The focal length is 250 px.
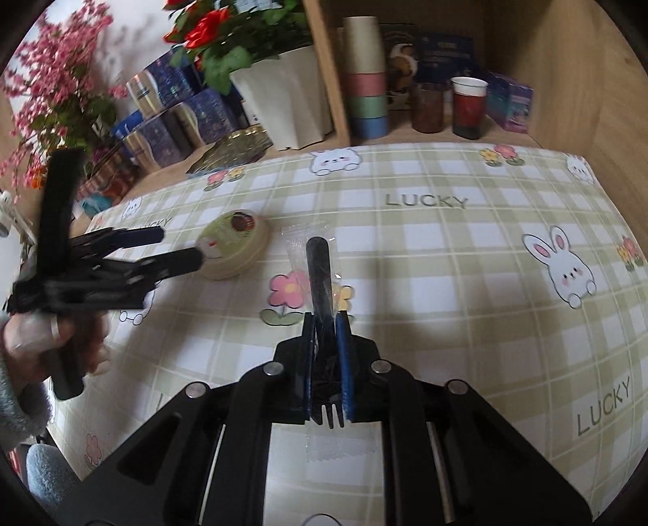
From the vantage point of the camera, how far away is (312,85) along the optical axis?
1.144 ft

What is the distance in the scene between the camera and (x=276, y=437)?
0.443 ft

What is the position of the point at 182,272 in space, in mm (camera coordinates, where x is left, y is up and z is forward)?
(106, -10, 164)

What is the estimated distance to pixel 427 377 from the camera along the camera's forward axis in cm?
14.3

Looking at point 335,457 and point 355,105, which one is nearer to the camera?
point 335,457

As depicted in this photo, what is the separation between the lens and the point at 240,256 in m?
0.23

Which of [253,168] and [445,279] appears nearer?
[445,279]

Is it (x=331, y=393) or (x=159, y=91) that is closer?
(x=331, y=393)

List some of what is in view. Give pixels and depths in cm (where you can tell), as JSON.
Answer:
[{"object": "black plastic fork", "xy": [321, 291]}, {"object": "checked tablecloth", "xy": [446, 251], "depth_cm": 20.2}]

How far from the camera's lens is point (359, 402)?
0.07m

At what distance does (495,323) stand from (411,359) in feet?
0.24

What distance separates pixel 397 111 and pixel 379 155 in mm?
279

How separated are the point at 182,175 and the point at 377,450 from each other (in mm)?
656

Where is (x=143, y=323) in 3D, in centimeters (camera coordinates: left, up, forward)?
(20.3, -7.3, 21.9)

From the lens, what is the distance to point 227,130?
0.59m

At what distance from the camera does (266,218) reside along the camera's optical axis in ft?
0.92

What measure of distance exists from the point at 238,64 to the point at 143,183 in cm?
58.5

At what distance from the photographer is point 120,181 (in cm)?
59.4
